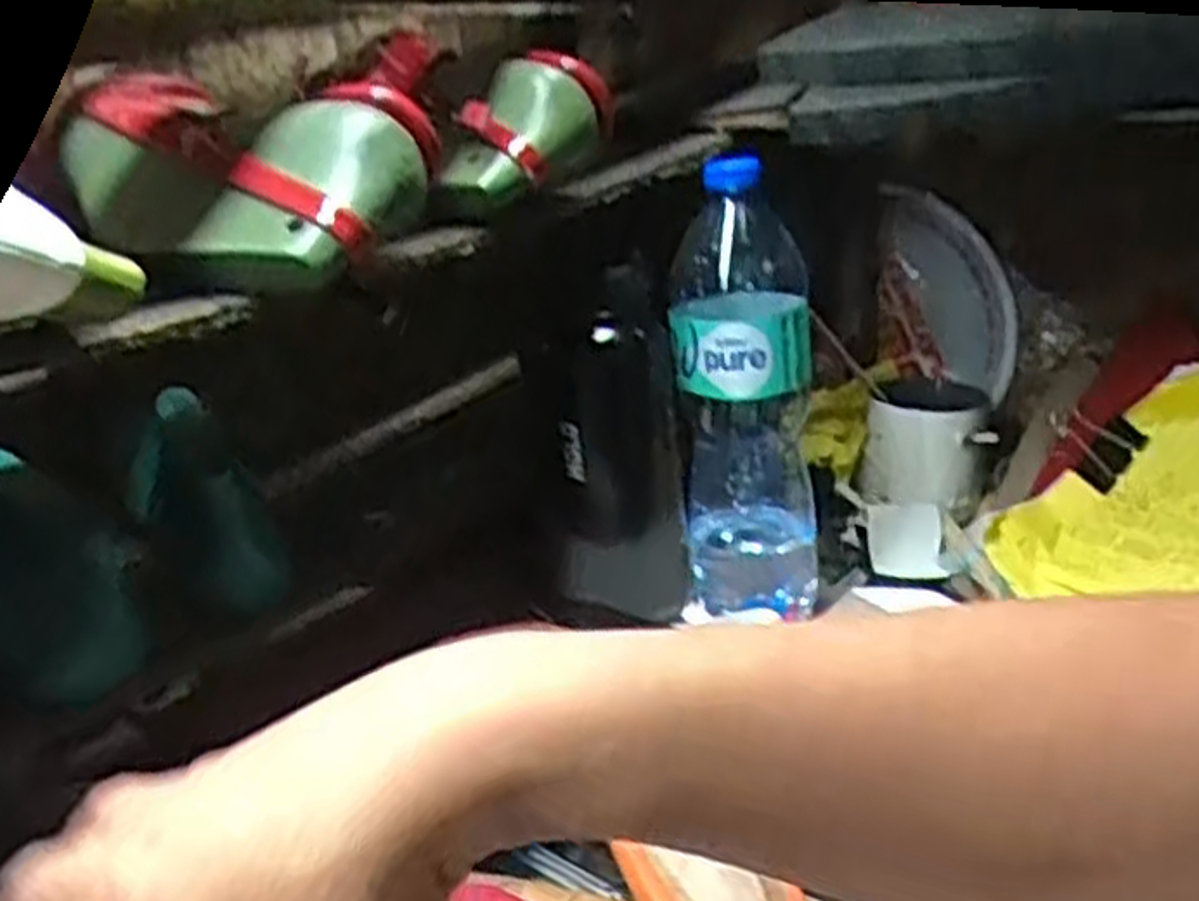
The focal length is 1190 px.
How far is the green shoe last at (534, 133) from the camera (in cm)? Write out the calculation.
Endpoints: (436, 180), (610, 93)
Physical size ~ 9.4 cm
Apparent size = sqrt((610 - 436)**2 + (180 - 93)**2) = 195 px
Depth = focal length * physical size / apparent size = 1190 * 9.4 / 195 = 57.4 cm
